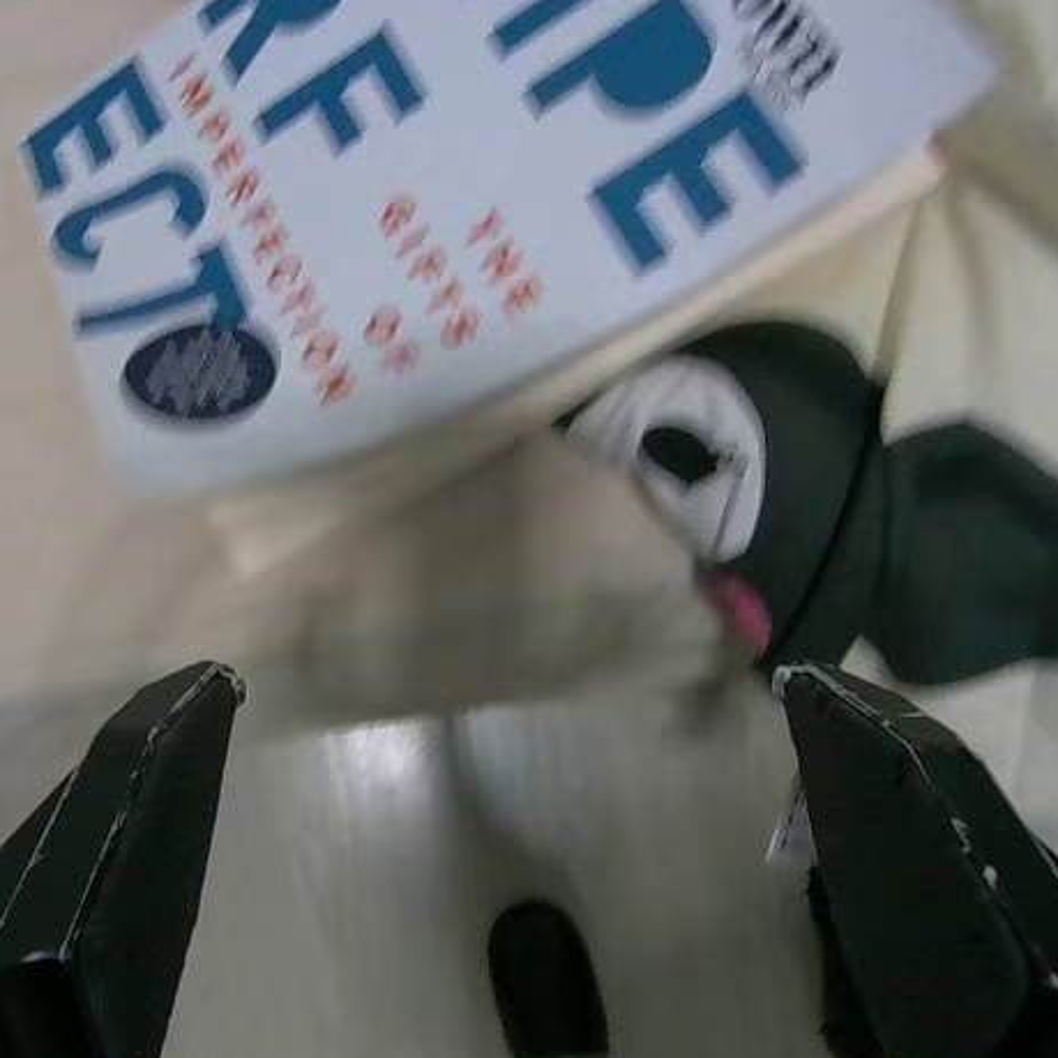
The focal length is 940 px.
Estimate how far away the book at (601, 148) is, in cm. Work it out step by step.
True span ≈ 18.2 cm
Edge pixels: (58, 283), (985, 54)
Span in pixels = √((985 - 58)² + (283 - 54)²) = 955 px
Distance from the camera = focal length × true span / span in pixels = 940 × 18.2 / 955 = 17.9 cm
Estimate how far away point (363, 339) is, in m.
0.189
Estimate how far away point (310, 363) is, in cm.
18.9
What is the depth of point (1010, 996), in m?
0.066
